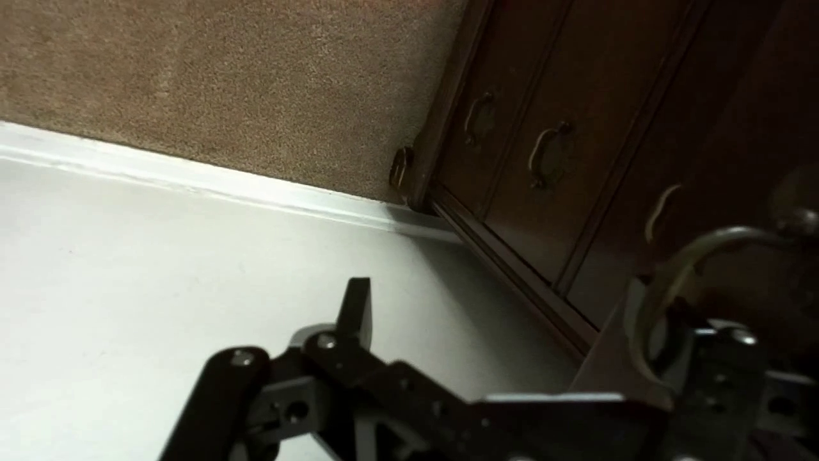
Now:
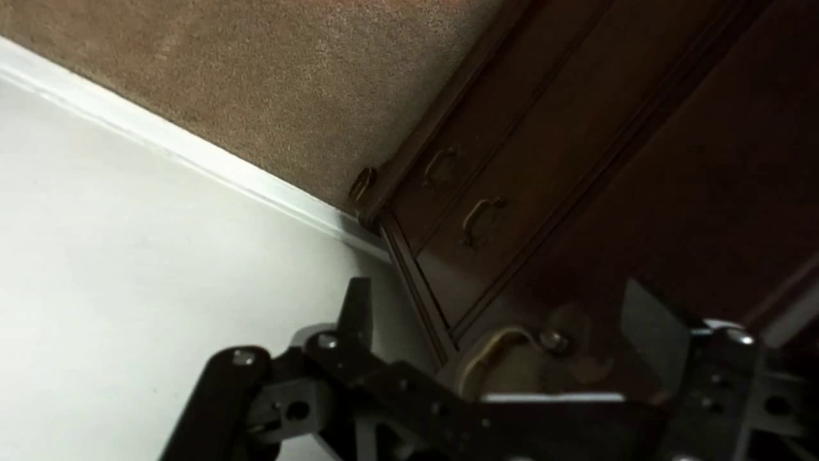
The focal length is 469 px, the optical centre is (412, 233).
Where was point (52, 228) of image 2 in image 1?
[96, 292]
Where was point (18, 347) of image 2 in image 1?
[86, 428]
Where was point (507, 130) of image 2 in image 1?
[547, 48]
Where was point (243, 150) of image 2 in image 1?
[270, 168]
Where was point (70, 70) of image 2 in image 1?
[80, 136]
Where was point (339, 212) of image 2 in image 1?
[385, 204]
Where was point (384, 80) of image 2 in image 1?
[392, 49]
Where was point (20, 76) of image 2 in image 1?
[33, 154]
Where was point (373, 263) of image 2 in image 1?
[441, 247]
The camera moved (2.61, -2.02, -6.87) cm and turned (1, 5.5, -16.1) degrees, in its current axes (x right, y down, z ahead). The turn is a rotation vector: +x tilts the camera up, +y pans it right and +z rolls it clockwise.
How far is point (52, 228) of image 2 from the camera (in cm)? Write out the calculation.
Match in image 1: (96, 292)
Lens distortion: small
With the camera's turn undone = (96, 292) rotated by (-1, -5.5, 16.1) degrees = (20, 201)
Disparity in x = 20 - 52 = -32 px
Pixels from centre = 20 - 412 = -392 px
Depth = (focal length × move right - pixels from centre × move ahead) / disparity = (469 × 2.61 - (-392) × (-6.87)) / (-32) = (1224.09 - 2693.04) / (-32) = -1468.95 / (-32) = 45.9 cm
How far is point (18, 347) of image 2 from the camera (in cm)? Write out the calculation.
Match in image 1: (86, 428)
Lens distortion: small
With the camera's turn undone = (86, 428) rotated by (-1, -5.5, 16.1) degrees = (-36, 340)
Disparity in x = -36 - 18 = -54 px
Pixels from centre = -36 - 412 = -448 px
Depth = (focal length × move right - pixels from centre × move ahead) / disparity = (469 × 2.61 - (-448) × (-6.87)) / (-54) = (1224.09 - 3077.76) / (-54) = -1853.67 / (-54) = 34.3 cm
